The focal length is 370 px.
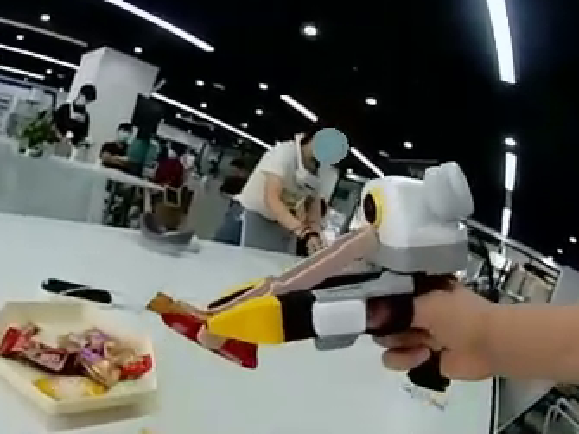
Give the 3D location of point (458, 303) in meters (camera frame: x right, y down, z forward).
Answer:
(0.119, 0.052, 0.228)

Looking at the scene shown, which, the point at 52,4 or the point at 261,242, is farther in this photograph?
the point at 52,4

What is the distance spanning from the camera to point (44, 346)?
307 millimetres

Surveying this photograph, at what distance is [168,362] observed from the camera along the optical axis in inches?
17.43

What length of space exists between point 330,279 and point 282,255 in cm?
151.8

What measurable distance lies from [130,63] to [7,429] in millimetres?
5816

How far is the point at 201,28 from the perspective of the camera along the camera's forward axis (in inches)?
161.90

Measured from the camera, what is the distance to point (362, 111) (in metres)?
5.235

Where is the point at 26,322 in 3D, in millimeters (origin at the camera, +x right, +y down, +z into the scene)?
(-318, 121, 350)

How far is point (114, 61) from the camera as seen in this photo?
476.0 cm

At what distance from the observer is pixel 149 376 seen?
35.1cm

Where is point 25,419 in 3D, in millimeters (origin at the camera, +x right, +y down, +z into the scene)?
(-228, 174, 223)

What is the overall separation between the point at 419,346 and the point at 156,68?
602.3 centimetres

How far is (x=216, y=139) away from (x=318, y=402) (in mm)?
5493

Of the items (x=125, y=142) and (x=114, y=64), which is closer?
(x=125, y=142)

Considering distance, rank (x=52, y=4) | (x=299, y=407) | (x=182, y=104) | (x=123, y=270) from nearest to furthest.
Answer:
(x=299, y=407) < (x=123, y=270) < (x=52, y=4) < (x=182, y=104)

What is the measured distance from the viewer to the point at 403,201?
23.7 centimetres

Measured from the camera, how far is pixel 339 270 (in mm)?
246

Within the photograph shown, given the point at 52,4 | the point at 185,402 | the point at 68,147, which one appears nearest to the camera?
the point at 185,402

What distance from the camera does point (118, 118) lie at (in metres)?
4.933

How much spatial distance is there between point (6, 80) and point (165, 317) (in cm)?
686.1

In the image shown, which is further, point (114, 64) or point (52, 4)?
point (114, 64)

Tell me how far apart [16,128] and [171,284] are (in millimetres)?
5970
